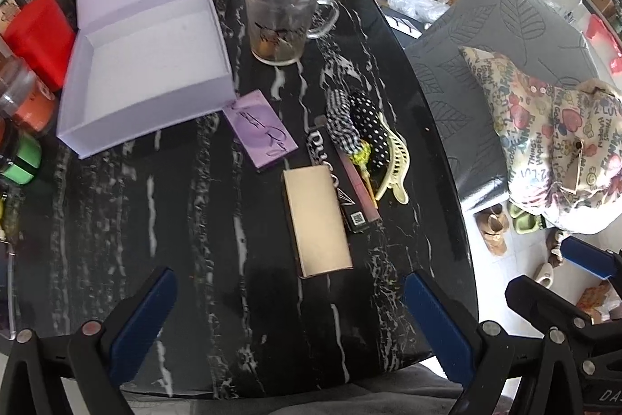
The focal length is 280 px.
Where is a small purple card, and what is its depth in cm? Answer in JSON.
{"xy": [260, 130], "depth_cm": 29.5}
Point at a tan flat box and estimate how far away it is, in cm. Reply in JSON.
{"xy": [317, 220], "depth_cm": 24.5}
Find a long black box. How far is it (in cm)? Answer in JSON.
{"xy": [336, 177], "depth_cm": 27.2}
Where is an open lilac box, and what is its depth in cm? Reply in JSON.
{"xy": [145, 64], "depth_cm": 33.4}
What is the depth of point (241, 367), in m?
0.231
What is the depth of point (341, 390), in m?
0.228
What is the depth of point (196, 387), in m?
0.219
